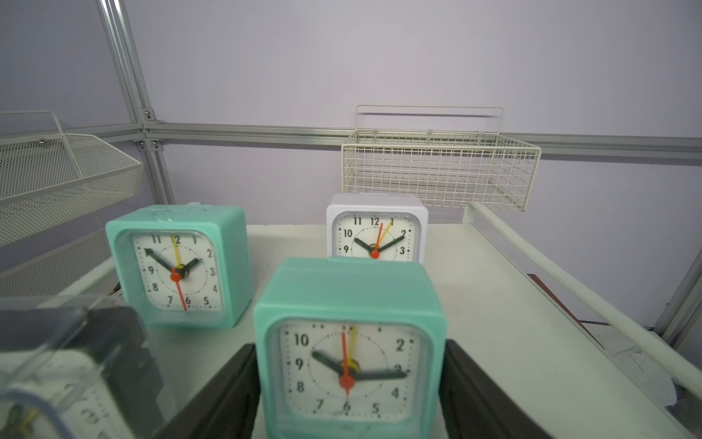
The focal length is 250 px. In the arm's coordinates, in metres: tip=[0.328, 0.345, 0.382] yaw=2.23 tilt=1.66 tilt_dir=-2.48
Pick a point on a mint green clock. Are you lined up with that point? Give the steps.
Mint green clock: pixel (349, 319)
Going straight down, the gripper lands at: (348, 354)
Offset right in the image ≈ 0.001 m
Offset up in the image ≈ -0.016 m (as if seen from straight overhead; perspective puts the point's pixel above the landing spot)
Image right, in the arm's axes = (cos(yaw), sin(yaw)) = (cos(2.23), sin(2.23)) = (-0.612, 0.790)
Image up, in the arm's axes = (-sin(yaw), cos(yaw)) = (-0.790, -0.612)
Move = offset right * image right + offset up * image up = 0.001 * (-0.612, 0.790) + (-0.016) * (-0.790, -0.612) = (0.012, 0.011) m
Goal = tip + move = (0.328, 0.345) + (0.012, 0.011) = (0.340, 0.356) m
Length of the move = sqrt(0.012^2 + 0.011^2) = 0.016 m
Lined up (within 0.02 m)? 0.016 < 0.02, so yes
